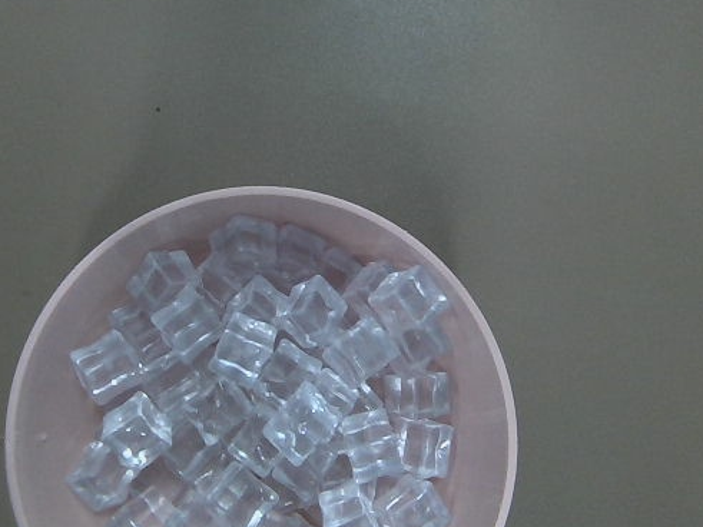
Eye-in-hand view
Q: Report the depth value at pixel (547, 182). Use centimeters.
A: Pixel (547, 182) has a depth from the camera of 36.1 centimeters.
Q: From the camera, how far is pixel (321, 374) in centimeters?
A: From where the picture was taken, pixel (321, 374) is about 29.1 centimeters away.
Q: What's the camera depth reading for pixel (239, 261) in centimeters?
A: Relative to the camera, pixel (239, 261) sits at a depth of 29.6 centimeters.
Q: How long would a straight line from pixel (239, 261) to pixel (547, 182) be in centimeters?
A: From pixel (239, 261) to pixel (547, 182) it is 17.3 centimeters.
Q: What distance is pixel (687, 224) from the camera at in centimeters?
A: The camera is separated from pixel (687, 224) by 36.3 centimeters.
Q: Estimate how far from the lens pixel (388, 149) is. Use centimeters.
A: The range from the camera to pixel (388, 149) is 35.8 centimeters.
Q: Pixel (321, 374) to pixel (540, 186), how far in centimeters?
A: From pixel (321, 374) to pixel (540, 186) it is 16.1 centimeters.
